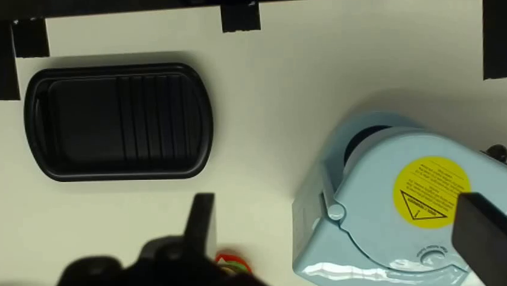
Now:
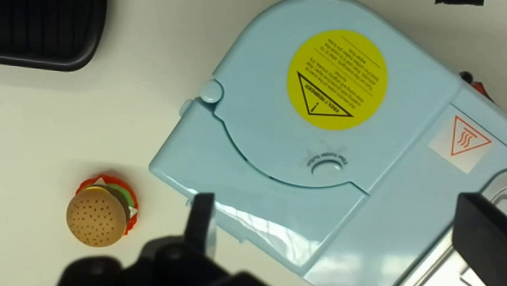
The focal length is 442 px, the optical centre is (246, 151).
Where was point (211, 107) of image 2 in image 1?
[337, 223]
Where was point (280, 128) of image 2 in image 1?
[393, 232]
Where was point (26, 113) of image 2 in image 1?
[153, 213]
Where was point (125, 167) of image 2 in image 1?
[239, 244]
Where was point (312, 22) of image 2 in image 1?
[407, 154]
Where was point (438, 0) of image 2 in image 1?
[485, 77]
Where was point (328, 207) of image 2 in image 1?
[436, 284]
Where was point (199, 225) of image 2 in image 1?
on the gripper
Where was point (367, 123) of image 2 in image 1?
hidden
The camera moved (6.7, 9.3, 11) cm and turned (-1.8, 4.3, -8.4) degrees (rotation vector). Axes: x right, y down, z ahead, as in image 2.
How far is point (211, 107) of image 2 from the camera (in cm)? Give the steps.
Same point in image 1: (337, 223)
Lens distortion: small
With the camera's turn undone = (337, 223) rotated by (1.8, -4.3, 8.4) degrees = (292, 218)
Shift in y = 218 - 107 = 111 px
Pixels from centre = 218 - 151 = 67 px
Depth = (focal length · move down - pixels from centre · move ahead) / shift = (442 · 9.3 - 67 · 11) / 111 = (4110.6 - 737) / 111 = 3373.6 / 111 = 30.4 cm
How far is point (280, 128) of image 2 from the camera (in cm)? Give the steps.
Same point in image 1: (393, 232)
Lens distortion: small
With the camera's turn undone = (393, 232) rotated by (1.8, -4.3, 8.4) degrees = (344, 234)
Shift in y = 234 - 128 = 106 px
Pixels from centre = 234 - 151 = 83 px
Depth = (focal length · move down - pixels from centre · move ahead) / shift = (442 · 9.3 - 83 · 11) / 106 = (4110.6 - 913) / 106 = 3197.6 / 106 = 30.2 cm
